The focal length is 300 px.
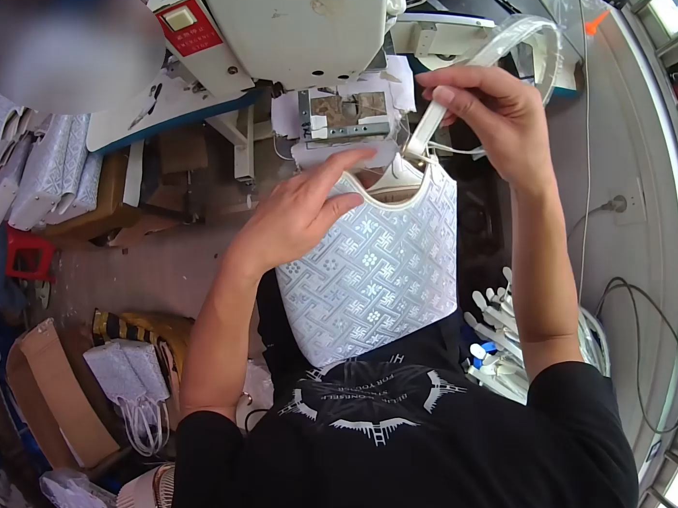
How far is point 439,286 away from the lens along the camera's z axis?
1.494 ft

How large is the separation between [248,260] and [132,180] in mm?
660

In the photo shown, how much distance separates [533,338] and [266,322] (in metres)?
0.479

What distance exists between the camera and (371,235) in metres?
0.357

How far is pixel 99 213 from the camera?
24.16 inches

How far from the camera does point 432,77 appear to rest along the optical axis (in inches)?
7.67

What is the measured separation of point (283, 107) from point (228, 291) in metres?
0.230

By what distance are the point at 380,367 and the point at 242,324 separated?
0.182m

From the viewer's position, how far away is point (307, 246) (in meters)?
0.302

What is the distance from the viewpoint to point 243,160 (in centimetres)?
104.6

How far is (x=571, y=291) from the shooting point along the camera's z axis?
0.891 ft

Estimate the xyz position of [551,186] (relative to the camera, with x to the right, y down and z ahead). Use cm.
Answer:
(19.0, -6.2, 21.7)

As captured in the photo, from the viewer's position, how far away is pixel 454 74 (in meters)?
0.188

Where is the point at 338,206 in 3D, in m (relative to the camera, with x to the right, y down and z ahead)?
(-0.001, -0.048, 0.306)

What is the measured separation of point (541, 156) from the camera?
20.1 cm

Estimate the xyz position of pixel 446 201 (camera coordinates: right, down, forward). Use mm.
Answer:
(158, -78, 422)

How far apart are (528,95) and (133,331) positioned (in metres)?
1.336
